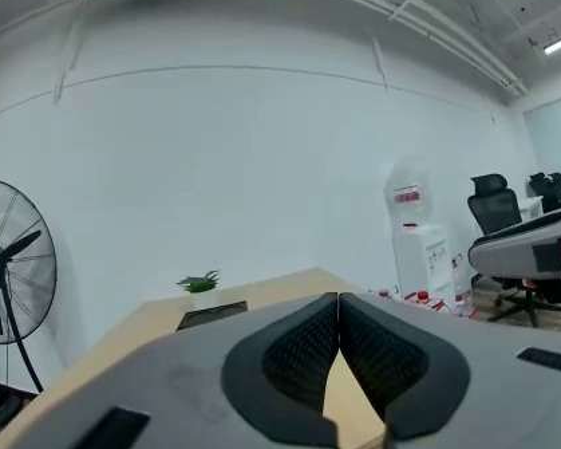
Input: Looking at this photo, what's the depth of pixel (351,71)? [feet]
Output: 4.3 feet
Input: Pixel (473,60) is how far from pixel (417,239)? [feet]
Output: 8.5 feet
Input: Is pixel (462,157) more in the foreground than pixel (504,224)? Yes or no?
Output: no
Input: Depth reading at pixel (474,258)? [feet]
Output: 0.4 feet
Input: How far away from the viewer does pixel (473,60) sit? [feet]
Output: 4.2 feet
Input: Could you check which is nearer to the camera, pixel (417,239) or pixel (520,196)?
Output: pixel (417,239)
